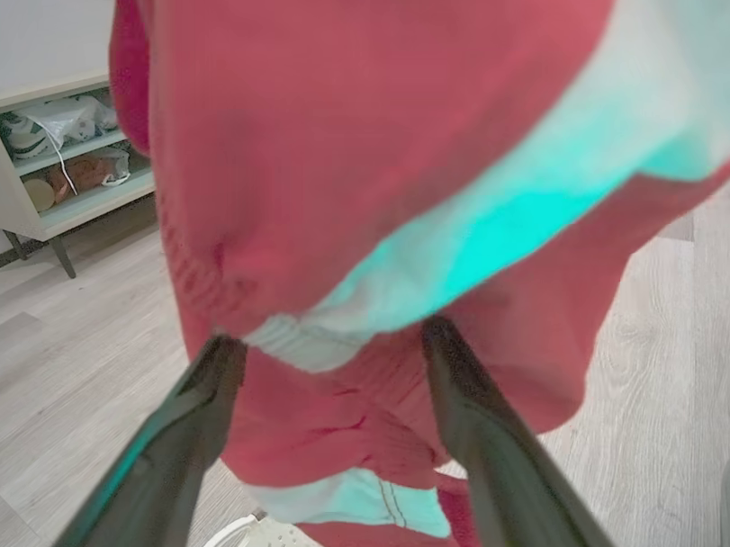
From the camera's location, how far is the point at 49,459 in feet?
2.443

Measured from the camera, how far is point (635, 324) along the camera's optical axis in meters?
0.904

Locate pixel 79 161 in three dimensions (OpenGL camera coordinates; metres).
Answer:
(-0.928, 0.364, -1.395)

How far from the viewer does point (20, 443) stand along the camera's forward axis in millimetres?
779

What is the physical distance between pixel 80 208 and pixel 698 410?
5.126ft

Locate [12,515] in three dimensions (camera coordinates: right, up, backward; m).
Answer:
(-0.547, -0.377, -0.664)

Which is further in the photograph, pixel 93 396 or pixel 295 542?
pixel 93 396

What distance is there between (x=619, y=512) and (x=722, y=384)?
32.2cm

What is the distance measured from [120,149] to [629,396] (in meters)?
1.585

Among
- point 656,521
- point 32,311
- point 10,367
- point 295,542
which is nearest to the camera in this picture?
point 295,542

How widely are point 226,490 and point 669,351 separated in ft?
2.559

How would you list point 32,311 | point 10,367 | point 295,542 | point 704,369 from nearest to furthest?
point 295,542, point 704,369, point 10,367, point 32,311

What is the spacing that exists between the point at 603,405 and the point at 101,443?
83.8 cm

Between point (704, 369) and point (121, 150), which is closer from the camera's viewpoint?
point (704, 369)

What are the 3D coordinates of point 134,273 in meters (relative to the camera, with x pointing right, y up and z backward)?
(-0.678, -0.003, -1.288)

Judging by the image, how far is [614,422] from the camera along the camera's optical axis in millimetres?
719

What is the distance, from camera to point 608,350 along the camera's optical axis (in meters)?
0.843

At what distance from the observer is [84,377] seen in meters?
0.916

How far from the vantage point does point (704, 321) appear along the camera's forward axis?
2.948 feet

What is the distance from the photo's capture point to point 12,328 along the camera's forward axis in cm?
110.7

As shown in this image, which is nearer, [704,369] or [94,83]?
[704,369]

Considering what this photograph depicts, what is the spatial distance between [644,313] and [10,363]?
1.373 meters

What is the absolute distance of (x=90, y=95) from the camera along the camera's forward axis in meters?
1.338
